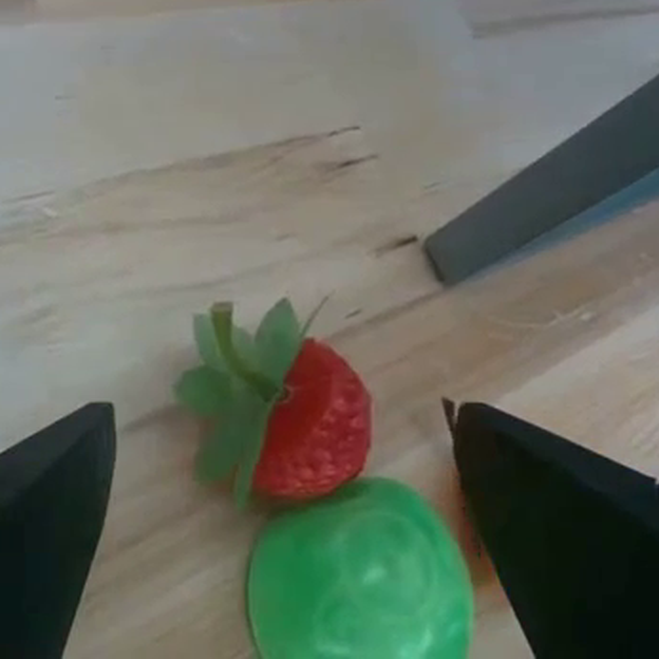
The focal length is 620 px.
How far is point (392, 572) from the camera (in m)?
0.115
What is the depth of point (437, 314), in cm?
16.8
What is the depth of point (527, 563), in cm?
8.5
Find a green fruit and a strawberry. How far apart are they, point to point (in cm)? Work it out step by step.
Green fruit: pixel (361, 582), depth: about 11.3 cm
Strawberry: pixel (306, 416), depth: about 11.4 cm
Difference across the image: about 3.2 cm
Depth difference = 11.4 - 11.3 = 0.1 cm
Total distance = sqrt(difference across the image^2 + depth difference^2) = sqrt(3.2^2 + 0.1^2) = 3.2 cm
